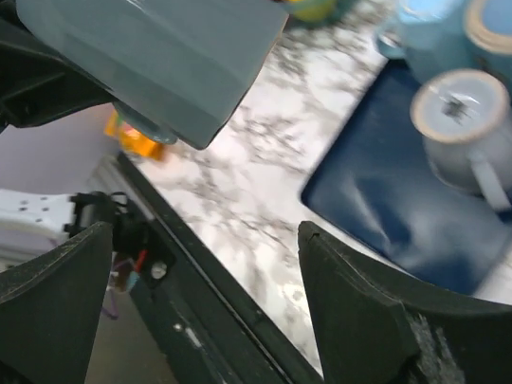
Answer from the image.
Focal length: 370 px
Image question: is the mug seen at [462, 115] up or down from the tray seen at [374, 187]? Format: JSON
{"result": "up"}
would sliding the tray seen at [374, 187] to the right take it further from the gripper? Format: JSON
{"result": true}
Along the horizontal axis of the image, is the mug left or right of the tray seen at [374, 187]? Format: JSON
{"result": "right"}
